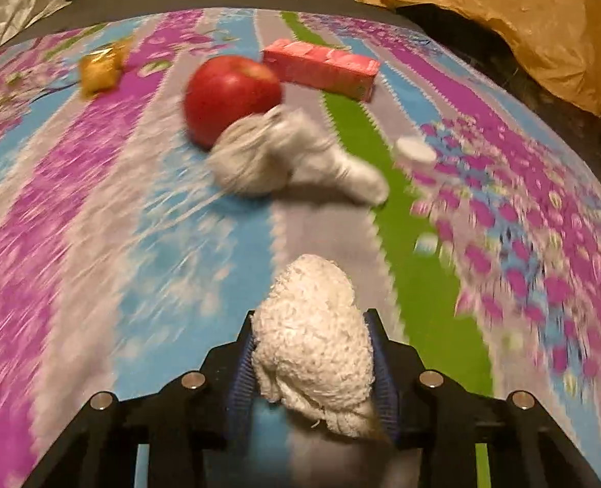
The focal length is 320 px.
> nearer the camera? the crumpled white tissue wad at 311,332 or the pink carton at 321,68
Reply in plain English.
Checking the crumpled white tissue wad at 311,332 against the pink carton at 321,68, the one with less depth is the crumpled white tissue wad.
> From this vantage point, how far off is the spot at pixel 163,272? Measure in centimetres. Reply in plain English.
Seen from the camera, the spot at pixel 163,272 lies at a depth of 14.8 centimetres.
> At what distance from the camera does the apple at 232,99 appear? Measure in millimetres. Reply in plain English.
From the lens, the apple at 232,99 is about 195 millimetres away.
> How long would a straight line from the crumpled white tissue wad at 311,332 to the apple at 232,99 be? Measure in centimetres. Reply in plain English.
The vector from the crumpled white tissue wad at 311,332 to the apple at 232,99 has a length of 16.8 centimetres.
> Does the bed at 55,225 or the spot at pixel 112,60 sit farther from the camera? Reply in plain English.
In this photo, of the bed at 55,225 and the spot at pixel 112,60, the more distant one is the spot at pixel 112,60.
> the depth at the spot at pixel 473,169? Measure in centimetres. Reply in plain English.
The distance from the camera to the spot at pixel 473,169 is 25.4 centimetres.
